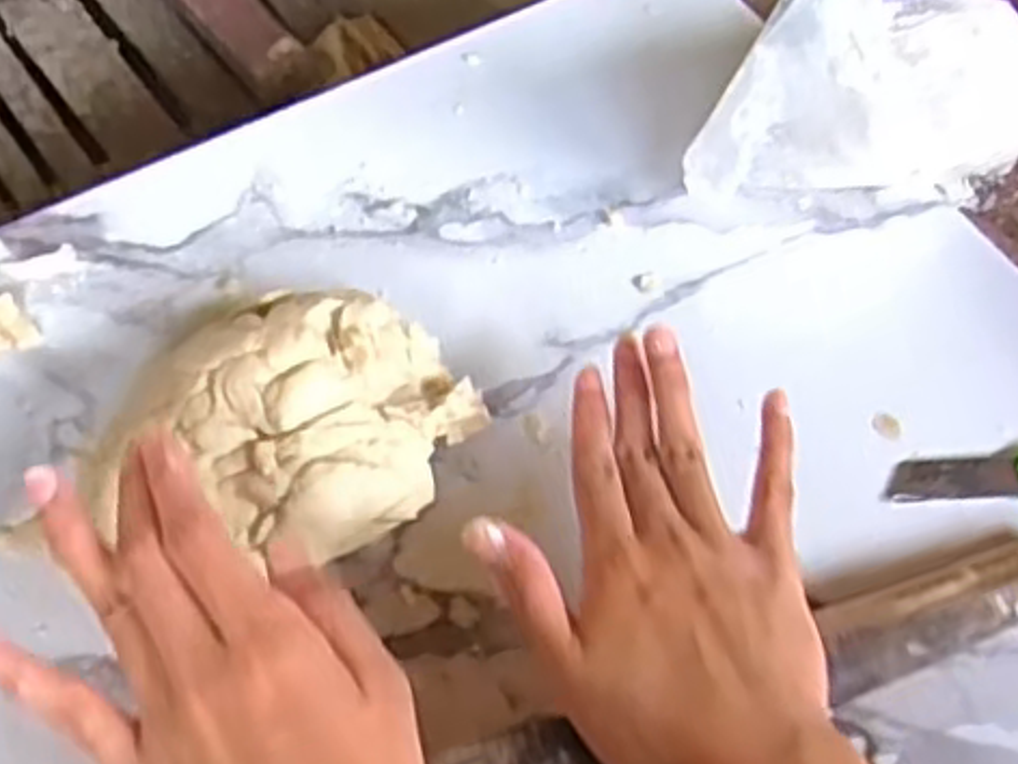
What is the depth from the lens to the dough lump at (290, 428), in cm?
43.4
